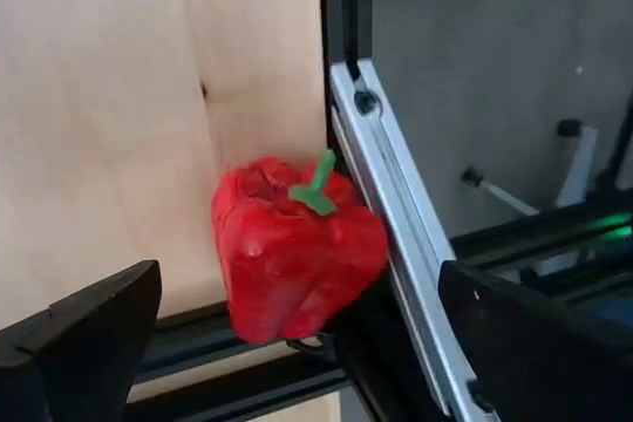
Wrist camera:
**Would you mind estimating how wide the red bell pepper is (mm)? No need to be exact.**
68 millimetres

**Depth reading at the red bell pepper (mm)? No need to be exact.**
142 millimetres

